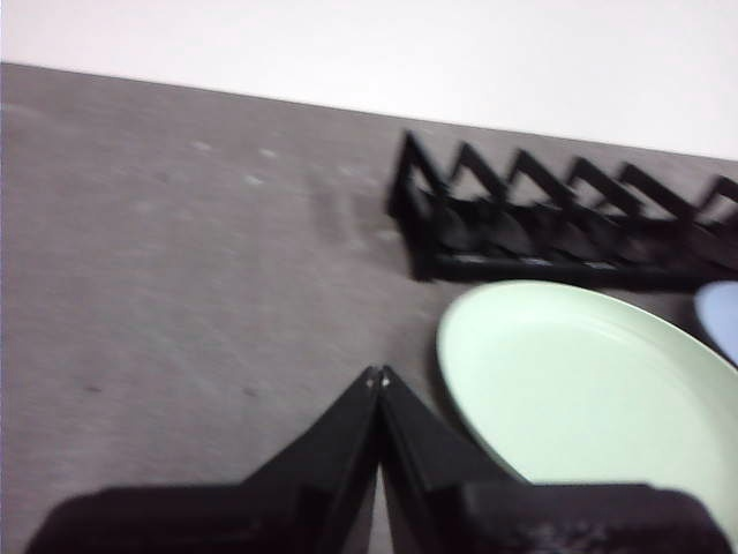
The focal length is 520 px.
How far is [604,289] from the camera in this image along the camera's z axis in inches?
17.23

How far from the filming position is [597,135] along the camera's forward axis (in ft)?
2.769

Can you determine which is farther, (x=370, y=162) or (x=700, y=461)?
(x=370, y=162)

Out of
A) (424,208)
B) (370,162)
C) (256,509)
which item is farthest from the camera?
(370,162)

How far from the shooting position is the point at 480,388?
0.987 feet

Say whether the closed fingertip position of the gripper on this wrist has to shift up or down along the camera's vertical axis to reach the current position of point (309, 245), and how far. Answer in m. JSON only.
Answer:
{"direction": "up", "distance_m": 0.052}

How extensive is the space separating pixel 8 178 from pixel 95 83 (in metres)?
0.254

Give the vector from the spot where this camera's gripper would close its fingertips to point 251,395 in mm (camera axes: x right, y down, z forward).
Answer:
(-65, 34, 138)

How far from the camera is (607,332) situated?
1.201 ft

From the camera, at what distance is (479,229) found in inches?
15.67

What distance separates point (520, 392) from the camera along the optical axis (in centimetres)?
30.6

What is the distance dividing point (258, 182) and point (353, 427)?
409 mm

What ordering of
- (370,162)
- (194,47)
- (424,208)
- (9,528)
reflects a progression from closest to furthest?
(9,528), (424,208), (370,162), (194,47)

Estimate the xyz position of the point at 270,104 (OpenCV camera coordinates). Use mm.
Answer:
(-136, -220, 667)

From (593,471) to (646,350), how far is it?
0.126 m

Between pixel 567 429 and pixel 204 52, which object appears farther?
pixel 204 52

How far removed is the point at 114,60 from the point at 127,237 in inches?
14.92

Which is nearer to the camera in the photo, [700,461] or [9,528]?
[9,528]

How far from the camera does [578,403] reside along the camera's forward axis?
0.308 metres

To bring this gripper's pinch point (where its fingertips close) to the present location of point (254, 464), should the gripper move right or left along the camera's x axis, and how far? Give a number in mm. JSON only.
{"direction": "left", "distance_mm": 56}

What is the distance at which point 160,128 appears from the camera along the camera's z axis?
0.532 metres

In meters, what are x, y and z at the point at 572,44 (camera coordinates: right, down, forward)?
(0.276, -0.330, 0.745)

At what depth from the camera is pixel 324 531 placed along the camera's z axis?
70 millimetres

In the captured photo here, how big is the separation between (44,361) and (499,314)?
265 millimetres

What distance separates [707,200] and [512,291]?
0.313 meters

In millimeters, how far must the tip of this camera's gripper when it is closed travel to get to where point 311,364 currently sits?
170

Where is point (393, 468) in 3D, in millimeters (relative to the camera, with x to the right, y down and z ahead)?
(3, 36, 100)
